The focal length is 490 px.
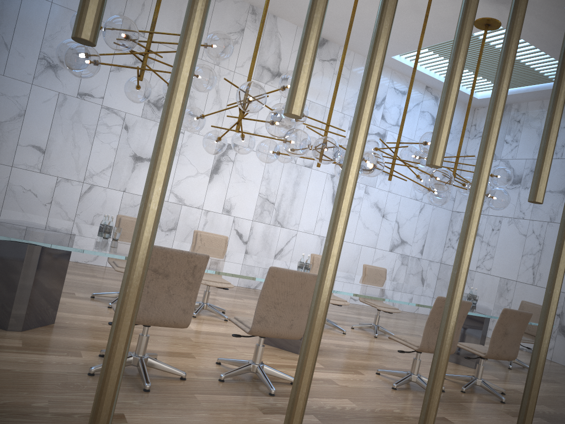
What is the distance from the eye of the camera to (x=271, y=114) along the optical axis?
4504mm

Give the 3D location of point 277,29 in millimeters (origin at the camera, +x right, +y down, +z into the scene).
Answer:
(-96, -3350, 8990)

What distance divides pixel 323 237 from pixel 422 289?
2821 mm

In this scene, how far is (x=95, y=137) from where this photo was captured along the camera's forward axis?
7693 mm

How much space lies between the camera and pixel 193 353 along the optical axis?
4446 millimetres

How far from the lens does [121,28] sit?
3805 millimetres

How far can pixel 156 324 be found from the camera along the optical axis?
3482 millimetres

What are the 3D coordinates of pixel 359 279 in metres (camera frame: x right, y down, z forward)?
(1.03, 0.90, 6.57)

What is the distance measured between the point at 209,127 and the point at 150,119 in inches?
40.3

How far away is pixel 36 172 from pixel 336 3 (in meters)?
5.38

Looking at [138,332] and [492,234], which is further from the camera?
[492,234]

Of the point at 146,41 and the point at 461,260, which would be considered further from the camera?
the point at 146,41

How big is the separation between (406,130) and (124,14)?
20.0ft

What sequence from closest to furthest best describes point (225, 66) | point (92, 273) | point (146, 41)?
point (146, 41)
point (92, 273)
point (225, 66)

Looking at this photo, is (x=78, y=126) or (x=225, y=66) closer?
(x=78, y=126)

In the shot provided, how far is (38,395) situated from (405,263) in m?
9.06

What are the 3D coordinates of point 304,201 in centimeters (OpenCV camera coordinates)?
(43, -21, 959)

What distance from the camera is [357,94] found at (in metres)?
9.96

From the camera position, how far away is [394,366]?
568 centimetres

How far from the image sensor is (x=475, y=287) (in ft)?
34.5

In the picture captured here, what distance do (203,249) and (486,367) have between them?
432cm

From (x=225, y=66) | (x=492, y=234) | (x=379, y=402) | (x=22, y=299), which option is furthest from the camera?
(x=492, y=234)

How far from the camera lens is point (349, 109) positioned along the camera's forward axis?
990cm
